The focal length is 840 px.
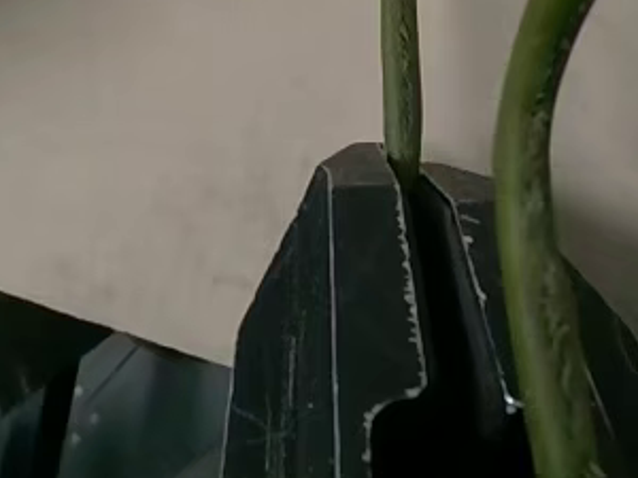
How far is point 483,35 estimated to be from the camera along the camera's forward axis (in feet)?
0.347

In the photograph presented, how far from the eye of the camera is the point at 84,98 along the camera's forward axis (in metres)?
0.138

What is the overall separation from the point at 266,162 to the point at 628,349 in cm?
6.7

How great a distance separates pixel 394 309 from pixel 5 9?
11.6 centimetres

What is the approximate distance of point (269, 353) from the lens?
0.065 meters

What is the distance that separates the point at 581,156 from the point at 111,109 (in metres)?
0.075

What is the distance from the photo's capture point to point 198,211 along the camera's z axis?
0.414ft

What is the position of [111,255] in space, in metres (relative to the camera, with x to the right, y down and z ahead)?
(-0.032, 0.002, 0.134)

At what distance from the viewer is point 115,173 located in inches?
5.28

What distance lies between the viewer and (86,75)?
13.8cm

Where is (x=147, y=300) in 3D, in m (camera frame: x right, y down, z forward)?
(-0.026, 0.009, 0.130)

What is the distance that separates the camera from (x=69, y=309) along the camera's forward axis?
0.137 meters

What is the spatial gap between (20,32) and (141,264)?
0.167 feet

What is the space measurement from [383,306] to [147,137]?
0.256ft

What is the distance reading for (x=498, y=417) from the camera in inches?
2.32

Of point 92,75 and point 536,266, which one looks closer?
point 536,266

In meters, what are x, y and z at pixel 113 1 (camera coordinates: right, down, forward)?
(-0.034, -0.040, 0.137)

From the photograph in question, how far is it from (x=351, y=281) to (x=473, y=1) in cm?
5.6

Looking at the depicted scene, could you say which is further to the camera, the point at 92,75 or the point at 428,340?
the point at 92,75

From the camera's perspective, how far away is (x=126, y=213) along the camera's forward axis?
133 millimetres
